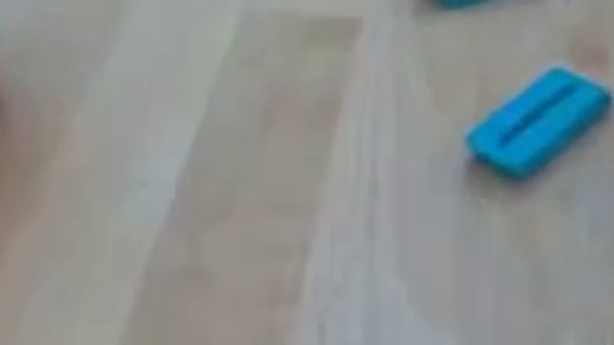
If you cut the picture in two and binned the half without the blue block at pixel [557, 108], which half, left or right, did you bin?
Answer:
left
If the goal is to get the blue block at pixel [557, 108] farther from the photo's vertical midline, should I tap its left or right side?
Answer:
left
